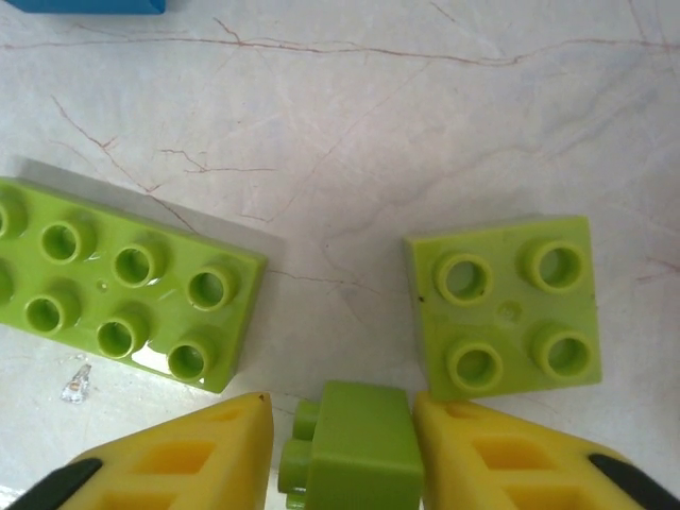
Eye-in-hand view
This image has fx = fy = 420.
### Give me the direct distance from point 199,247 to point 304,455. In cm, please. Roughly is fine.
5

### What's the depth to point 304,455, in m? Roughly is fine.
0.08

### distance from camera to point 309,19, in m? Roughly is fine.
0.09

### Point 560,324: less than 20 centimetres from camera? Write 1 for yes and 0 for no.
1

